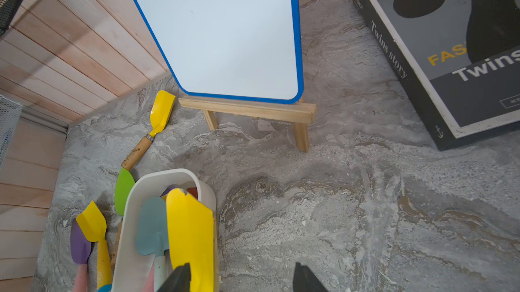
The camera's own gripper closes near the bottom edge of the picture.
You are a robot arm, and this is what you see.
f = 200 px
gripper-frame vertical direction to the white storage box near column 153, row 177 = down
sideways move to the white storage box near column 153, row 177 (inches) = 6 left
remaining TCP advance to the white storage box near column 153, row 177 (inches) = 10
